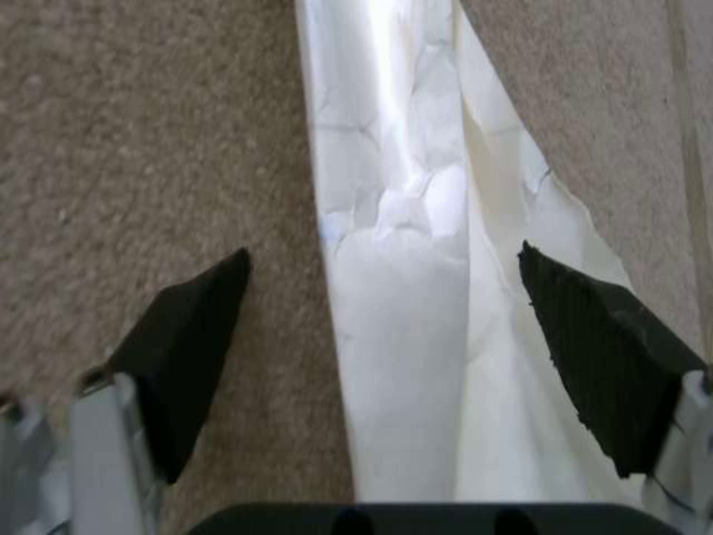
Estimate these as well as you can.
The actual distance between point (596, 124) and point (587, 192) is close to 3.9 centimeters.
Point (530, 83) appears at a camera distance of 19.7 centimeters.
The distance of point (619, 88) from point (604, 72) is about 1.9 centimeters.
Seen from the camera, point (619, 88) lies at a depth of 24.6 centimeters.
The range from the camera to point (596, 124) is 22.5 centimeters.
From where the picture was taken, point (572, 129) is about 21.2 centimeters away.
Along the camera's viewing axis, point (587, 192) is 21.2 centimeters out.
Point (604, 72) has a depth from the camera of 23.7 centimeters.
